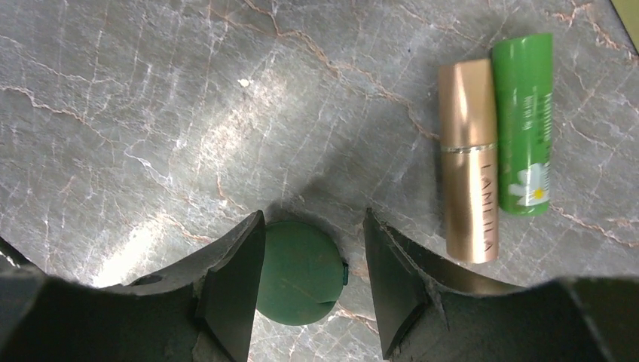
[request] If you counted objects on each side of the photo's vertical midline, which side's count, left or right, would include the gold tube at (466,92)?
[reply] right
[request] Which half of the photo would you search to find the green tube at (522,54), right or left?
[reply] right
